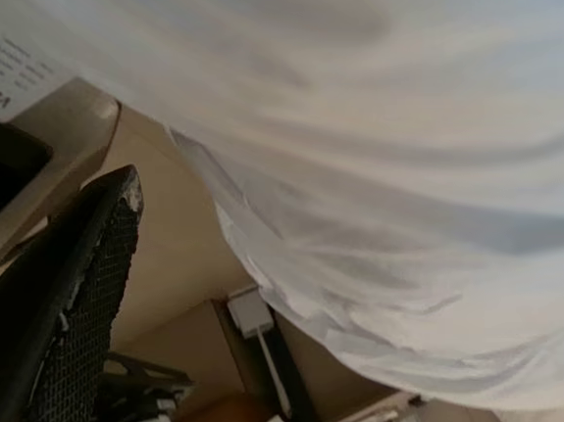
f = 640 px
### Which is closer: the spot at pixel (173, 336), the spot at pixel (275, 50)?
From the camera's viewpoint, the closer of the spot at pixel (173, 336) and the spot at pixel (275, 50) is the spot at pixel (275, 50).

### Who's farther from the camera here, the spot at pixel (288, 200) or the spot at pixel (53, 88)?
Between the spot at pixel (53, 88) and the spot at pixel (288, 200), the one that lies farther from the camera is the spot at pixel (53, 88).

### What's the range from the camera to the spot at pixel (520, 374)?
The range from the camera to the spot at pixel (520, 374) is 34 inches.

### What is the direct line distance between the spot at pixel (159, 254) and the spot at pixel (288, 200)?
Taking depth into account, the spot at pixel (159, 254) and the spot at pixel (288, 200) are 46 inches apart.

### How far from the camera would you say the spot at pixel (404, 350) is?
In camera coordinates, the spot at pixel (404, 350) has a depth of 34 inches.

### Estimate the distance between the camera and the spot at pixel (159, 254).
The estimated depth of the spot at pixel (159, 254) from the camera is 58 inches.

